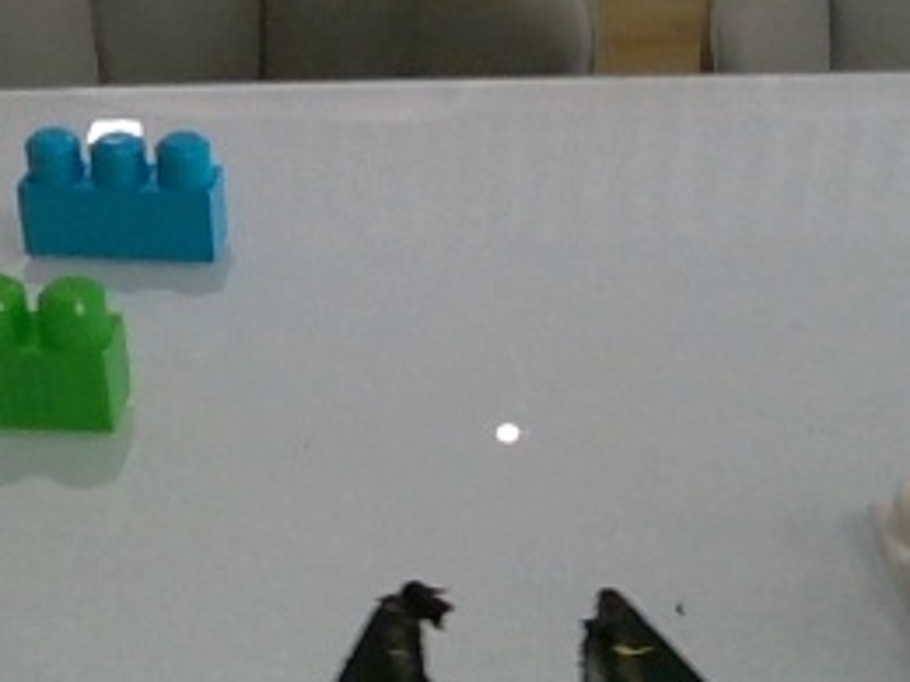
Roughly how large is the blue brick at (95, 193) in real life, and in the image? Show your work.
Real size: about 9.8 cm
Opposite edges: (19, 191), (222, 197)
Size in pixels = sqrt((222 - 19)^2 + (197 - 191)^2) = 203 px
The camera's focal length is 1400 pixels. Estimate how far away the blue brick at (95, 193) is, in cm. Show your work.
Depth = focal length * real size / size in pixels = 1400 * 9.8 / 203 = 67.6 cm
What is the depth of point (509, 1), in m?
1.010
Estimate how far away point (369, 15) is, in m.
1.067
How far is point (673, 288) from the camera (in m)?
0.651
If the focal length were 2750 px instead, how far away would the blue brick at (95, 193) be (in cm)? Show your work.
Depth = focal length * real size / size in pixels = 2750 * 9.8 / 203 = 132.8 cm
